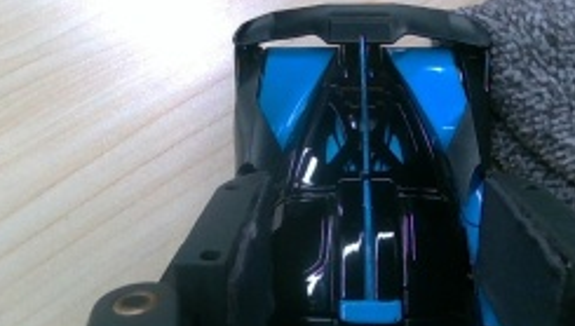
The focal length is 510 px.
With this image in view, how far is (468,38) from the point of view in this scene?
121 millimetres

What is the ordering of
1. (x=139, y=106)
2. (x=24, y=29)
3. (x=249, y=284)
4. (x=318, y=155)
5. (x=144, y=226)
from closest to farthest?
1. (x=249, y=284)
2. (x=318, y=155)
3. (x=144, y=226)
4. (x=139, y=106)
5. (x=24, y=29)

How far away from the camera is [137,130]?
0.17m

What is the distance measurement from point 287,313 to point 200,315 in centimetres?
2.2

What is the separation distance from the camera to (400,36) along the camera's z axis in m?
0.12

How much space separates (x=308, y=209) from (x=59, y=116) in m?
0.11

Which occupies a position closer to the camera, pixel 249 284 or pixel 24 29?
pixel 249 284

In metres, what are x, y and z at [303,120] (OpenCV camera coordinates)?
(0.004, -0.009, 0.111)

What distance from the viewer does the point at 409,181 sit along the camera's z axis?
0.10m

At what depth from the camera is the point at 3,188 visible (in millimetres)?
159

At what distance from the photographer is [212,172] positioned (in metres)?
0.16

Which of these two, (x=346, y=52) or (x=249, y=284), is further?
(x=346, y=52)

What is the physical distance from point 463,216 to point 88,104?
0.13m

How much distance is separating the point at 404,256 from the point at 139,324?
0.152 feet

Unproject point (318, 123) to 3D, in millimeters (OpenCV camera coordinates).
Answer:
(7, -8, 109)

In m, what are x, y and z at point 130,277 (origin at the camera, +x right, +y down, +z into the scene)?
(-0.042, 0.031, 0.138)

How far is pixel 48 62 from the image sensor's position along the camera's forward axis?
0.620 feet

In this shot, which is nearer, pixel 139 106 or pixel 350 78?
pixel 350 78

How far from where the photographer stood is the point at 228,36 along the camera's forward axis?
0.19 meters

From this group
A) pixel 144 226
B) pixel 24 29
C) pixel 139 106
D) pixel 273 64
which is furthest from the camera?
pixel 24 29

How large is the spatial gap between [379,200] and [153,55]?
0.12 meters

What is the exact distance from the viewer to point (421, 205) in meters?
0.09

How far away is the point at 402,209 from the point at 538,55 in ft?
0.19
